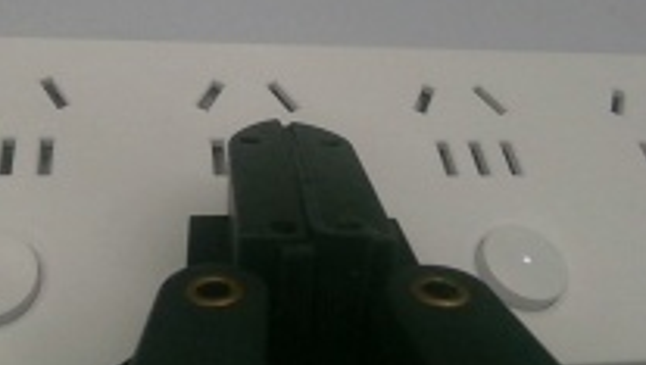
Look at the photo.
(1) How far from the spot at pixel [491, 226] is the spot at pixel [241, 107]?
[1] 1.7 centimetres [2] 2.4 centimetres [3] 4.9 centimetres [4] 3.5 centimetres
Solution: 3
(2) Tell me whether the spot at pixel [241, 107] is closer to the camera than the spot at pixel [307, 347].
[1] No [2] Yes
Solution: 1
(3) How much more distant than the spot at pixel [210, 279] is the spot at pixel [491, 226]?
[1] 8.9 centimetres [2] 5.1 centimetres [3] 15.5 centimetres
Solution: 2
